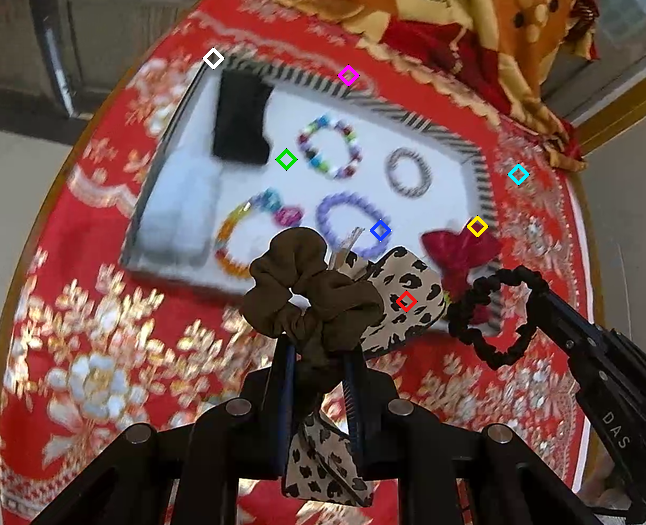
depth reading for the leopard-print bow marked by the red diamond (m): 0.132
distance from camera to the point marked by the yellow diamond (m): 0.312
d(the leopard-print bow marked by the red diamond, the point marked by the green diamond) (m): 0.205
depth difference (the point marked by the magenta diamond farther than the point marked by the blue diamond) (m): 0.064
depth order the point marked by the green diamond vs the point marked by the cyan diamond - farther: point marked by the cyan diamond
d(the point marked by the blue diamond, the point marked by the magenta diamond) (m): 0.217
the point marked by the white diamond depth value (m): 0.268
